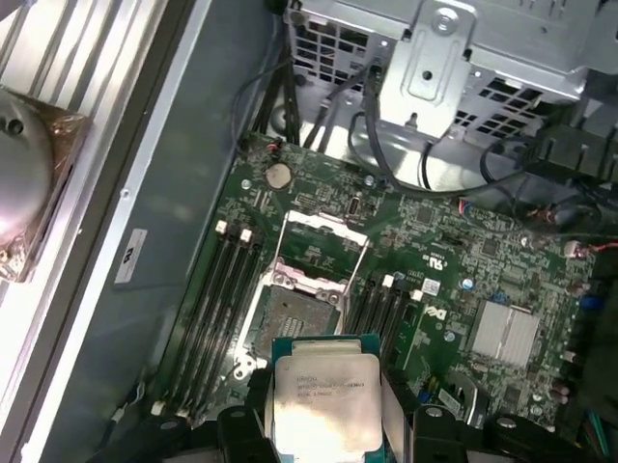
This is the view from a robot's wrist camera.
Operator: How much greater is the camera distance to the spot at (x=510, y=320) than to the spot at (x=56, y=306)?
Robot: ~134 millimeters
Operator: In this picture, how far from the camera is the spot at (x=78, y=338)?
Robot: ~161 millimeters
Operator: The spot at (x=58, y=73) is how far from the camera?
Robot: ~349 millimeters
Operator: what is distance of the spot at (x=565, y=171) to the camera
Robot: ~242 millimeters
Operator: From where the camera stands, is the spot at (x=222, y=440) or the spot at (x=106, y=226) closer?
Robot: the spot at (x=222, y=440)
